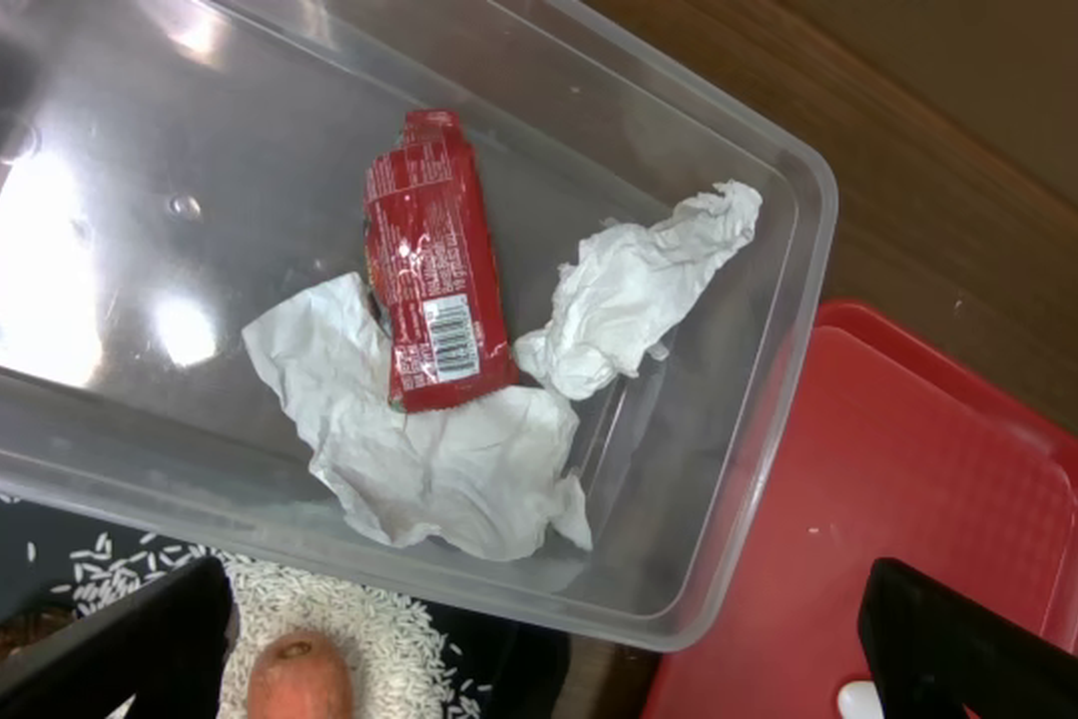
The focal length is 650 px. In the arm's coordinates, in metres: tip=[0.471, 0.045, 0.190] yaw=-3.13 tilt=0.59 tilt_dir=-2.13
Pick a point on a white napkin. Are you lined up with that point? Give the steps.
White napkin: at (434, 472)
Spot straight below the gripper: (403, 463)
Gap right in the picture ≈ 0.014 m
Gap up in the picture ≈ -0.004 m
Picture right, in the arm's axes = (cos(yaw), sin(yaw)) = (cos(-3.13), sin(-3.13)) = (-1.000, -0.012)
Picture up, in the arm's axes = (-sin(yaw), cos(yaw)) = (0.012, -1.000)
Move = gap right × picture right + gap up × picture up = 0.014 × (-1.000, -0.012) + (-0.004) × (0.012, -1.000) = (-0.014, 0.004) m
Goal = tip + move = (0.471, 0.045) + (-0.014, 0.004) = (0.457, 0.049) m
Length of the move = √((-0.014)² + 0.004²) = 0.015 m
Lined up (within 0.02 m)? 0.015 < 0.02, so yes
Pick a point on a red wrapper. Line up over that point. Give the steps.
Red wrapper: at (428, 248)
Spot straight below the gripper: (403, 463)
Gap right in the picture ≈ 0.008 m
Gap up in the picture ≈ 0.083 m
Picture right, in the arm's axes = (cos(yaw), sin(yaw)) = (cos(-3.13), sin(-3.13)) = (-1.000, -0.012)
Picture up, in the arm's axes = (-sin(yaw), cos(yaw)) = (0.012, -1.000)
Move = gap right × picture right + gap up × picture up = 0.008 × (-1.000, -0.012) + 0.083 × (0.012, -1.000) = (-0.007, -0.083) m
Goal = tip + move = (0.471, 0.045) + (-0.007, -0.083) = (0.464, -0.038) m
Length of the move = √((-0.007)² + (-0.083)²) = 0.083 m
Lined up before the move (within 0.02 m)? 0.083 ≥ 0.02, so no
